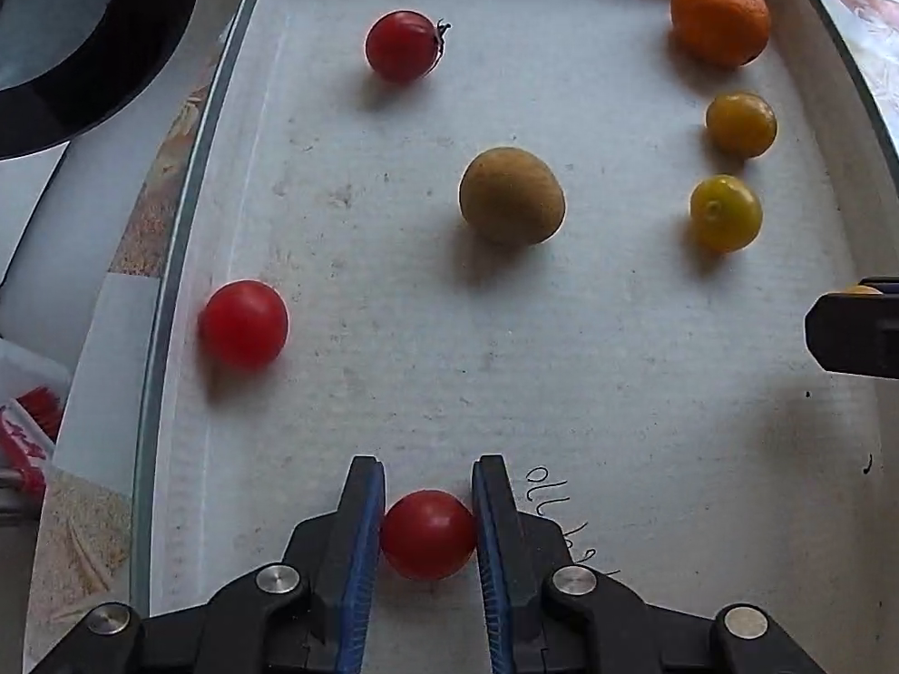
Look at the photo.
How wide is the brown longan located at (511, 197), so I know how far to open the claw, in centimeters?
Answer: That'd be about 2.5 centimeters.
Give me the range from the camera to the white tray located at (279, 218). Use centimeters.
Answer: Estimated at 15.2 centimeters.
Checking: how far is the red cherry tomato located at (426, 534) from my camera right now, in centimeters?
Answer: It's about 10.9 centimeters away.
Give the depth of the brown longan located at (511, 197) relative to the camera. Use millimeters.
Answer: 129 millimeters from the camera.
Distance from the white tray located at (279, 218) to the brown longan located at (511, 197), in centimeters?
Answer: Best guess: 6.6 centimeters.
